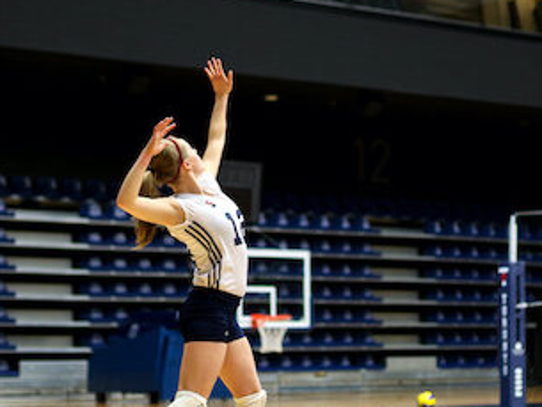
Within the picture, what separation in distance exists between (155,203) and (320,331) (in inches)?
637

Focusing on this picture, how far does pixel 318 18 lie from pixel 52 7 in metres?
3.50

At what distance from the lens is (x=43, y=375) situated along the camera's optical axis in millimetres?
17963

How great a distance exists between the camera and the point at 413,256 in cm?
2160

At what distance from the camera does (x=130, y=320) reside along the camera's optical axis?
16538mm

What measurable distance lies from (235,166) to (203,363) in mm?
13802

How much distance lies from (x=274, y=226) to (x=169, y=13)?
477cm

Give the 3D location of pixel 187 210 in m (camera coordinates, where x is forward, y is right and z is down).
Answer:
(4.83, -0.30, 0.03)

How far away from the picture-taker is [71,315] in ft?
61.5

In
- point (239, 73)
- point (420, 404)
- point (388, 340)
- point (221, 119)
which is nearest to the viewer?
point (221, 119)

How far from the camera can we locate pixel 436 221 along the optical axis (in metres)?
22.0

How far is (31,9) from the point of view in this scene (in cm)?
1532

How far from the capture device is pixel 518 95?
18.5 m

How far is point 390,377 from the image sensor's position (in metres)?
21.2

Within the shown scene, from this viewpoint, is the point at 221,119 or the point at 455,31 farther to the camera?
the point at 455,31

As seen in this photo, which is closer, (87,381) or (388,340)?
(87,381)

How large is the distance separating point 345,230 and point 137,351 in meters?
5.64

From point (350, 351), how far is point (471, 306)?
2.99 m

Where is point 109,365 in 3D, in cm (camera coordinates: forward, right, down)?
(1643, -198, 198)

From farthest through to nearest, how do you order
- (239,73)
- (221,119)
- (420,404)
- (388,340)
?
(388,340)
(239,73)
(420,404)
(221,119)

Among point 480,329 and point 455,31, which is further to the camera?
point 480,329

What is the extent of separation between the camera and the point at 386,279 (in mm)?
21162

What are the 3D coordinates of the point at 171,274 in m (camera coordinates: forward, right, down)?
(18.94, -1.40, 1.01)
